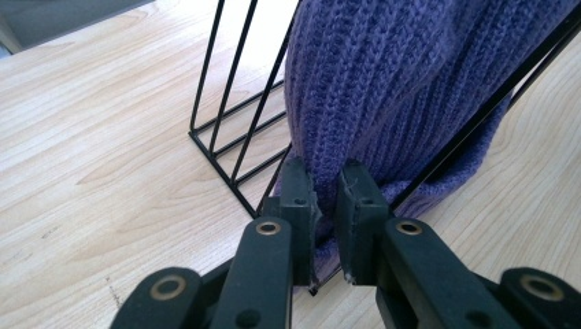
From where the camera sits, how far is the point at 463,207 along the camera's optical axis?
0.222 metres

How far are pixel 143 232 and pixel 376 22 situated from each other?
202 mm

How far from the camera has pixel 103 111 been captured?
0.260m

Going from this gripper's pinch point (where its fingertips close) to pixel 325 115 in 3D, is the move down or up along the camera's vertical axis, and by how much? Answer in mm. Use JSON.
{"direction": "up", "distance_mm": 20}

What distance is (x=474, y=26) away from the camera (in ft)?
0.259

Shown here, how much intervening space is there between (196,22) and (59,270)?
268 mm

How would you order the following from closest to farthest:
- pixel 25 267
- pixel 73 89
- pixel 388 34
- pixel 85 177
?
pixel 388 34, pixel 25 267, pixel 85 177, pixel 73 89

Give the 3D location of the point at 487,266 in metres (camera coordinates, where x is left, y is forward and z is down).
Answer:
(-0.133, 0.200, 0.069)

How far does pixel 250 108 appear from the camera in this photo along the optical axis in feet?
0.871

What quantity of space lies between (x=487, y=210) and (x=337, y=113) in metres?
0.201

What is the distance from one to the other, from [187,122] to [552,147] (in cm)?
31.4

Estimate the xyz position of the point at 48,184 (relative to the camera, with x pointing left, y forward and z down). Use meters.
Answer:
(0.184, 0.223, 0.015)

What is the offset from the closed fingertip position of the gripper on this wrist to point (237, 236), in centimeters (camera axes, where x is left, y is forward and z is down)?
(4.7, 9.4, 4.3)

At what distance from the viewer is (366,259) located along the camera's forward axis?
73 mm

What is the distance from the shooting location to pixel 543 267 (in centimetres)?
20.0

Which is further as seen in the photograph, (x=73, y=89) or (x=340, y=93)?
(x=73, y=89)

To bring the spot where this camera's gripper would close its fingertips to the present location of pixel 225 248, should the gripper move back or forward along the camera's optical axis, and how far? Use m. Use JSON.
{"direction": "forward", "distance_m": 0.090}

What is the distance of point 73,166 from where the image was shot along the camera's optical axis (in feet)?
0.761

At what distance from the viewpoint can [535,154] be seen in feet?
0.813

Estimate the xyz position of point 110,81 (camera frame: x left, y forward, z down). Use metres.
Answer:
(0.170, 0.279, -0.078)

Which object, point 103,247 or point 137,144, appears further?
point 137,144

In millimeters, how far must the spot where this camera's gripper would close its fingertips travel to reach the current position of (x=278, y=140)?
139

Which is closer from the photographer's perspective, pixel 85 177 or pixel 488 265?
pixel 488 265

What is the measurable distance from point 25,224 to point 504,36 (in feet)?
0.942

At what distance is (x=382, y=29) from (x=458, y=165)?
103 mm

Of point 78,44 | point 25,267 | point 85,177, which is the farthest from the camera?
point 78,44

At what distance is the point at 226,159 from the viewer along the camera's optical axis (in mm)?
238
